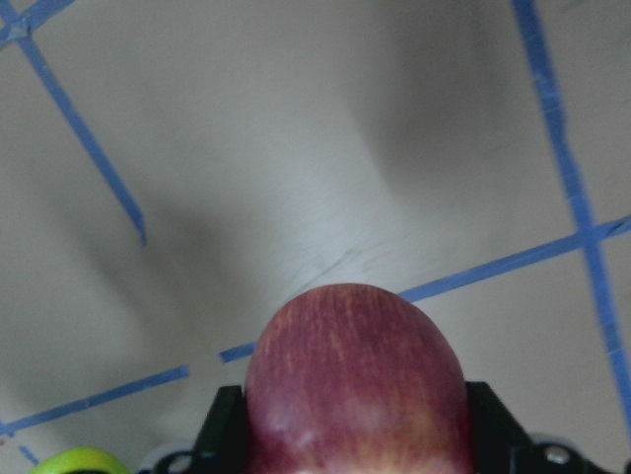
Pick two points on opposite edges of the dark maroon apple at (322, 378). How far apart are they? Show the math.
Physical size ≈ 6.5 cm
Edges: (246, 378), (462, 378)
Apparent size = 462 - 246 = 216 px
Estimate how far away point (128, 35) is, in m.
0.24
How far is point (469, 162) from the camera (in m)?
0.25
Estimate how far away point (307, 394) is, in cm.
12.2
